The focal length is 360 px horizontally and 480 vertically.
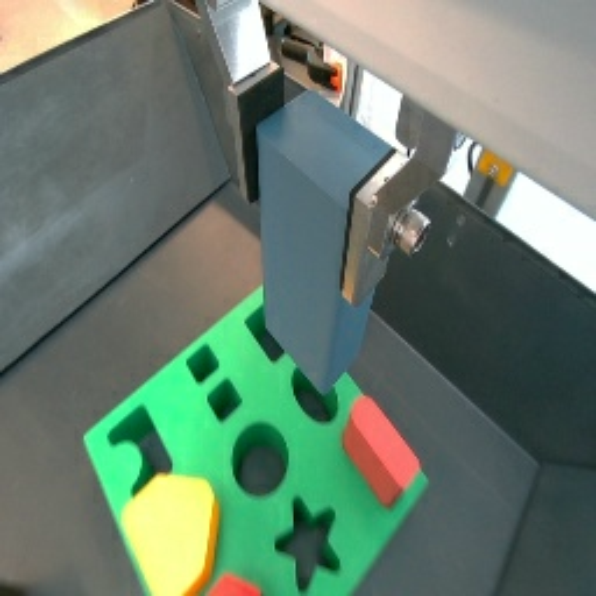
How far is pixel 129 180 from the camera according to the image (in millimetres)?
486

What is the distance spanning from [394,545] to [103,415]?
1.058 ft

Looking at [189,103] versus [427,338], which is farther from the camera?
[189,103]

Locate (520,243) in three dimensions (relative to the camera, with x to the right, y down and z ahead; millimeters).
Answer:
(213, -38, 336)

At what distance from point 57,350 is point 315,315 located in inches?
15.54

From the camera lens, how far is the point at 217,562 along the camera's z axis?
29.6 cm

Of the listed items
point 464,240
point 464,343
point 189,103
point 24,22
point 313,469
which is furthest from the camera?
point 24,22

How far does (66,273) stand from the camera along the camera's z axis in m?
0.443

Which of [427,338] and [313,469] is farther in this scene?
[427,338]

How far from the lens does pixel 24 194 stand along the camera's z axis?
0.423 m

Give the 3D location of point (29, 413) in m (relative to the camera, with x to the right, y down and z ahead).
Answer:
(-0.288, 0.095, 0.395)

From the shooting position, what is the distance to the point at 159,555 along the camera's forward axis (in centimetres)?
25.3

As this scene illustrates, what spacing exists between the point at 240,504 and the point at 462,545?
0.221 m

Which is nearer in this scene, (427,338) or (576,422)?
(576,422)

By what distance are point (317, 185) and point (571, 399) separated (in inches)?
14.21

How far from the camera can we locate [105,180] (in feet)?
1.544

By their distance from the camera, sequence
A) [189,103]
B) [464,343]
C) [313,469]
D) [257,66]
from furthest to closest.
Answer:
[189,103] > [464,343] > [313,469] > [257,66]

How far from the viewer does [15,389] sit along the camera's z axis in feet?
1.331

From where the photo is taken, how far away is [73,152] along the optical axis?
452 millimetres

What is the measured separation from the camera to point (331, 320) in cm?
15.5

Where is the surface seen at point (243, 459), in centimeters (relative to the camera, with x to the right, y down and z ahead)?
(-5.0, 12.7, 37.8)

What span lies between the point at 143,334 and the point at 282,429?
0.683ft

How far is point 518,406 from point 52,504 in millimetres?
487
